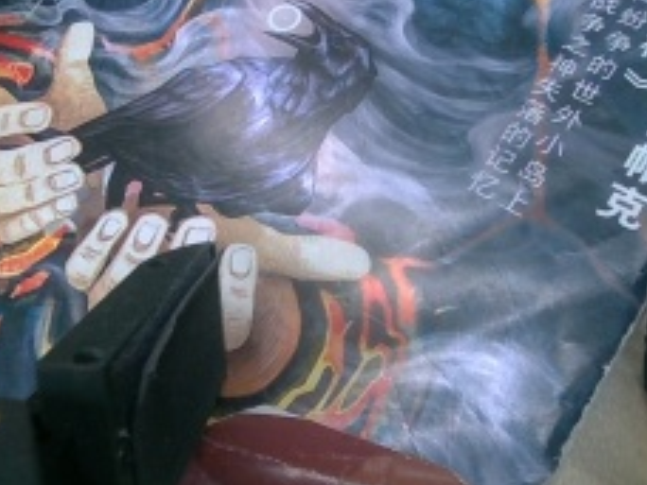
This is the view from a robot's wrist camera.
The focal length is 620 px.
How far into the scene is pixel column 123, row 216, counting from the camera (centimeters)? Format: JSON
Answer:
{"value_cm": 12.0}
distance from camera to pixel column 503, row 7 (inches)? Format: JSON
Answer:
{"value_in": 4.9}
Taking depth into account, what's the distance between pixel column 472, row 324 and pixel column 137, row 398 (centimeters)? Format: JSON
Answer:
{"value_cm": 5.5}
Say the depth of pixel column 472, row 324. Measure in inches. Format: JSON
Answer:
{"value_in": 4.0}
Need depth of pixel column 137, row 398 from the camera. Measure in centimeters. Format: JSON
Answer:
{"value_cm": 6.8}
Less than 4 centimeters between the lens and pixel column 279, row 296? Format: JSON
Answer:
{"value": false}
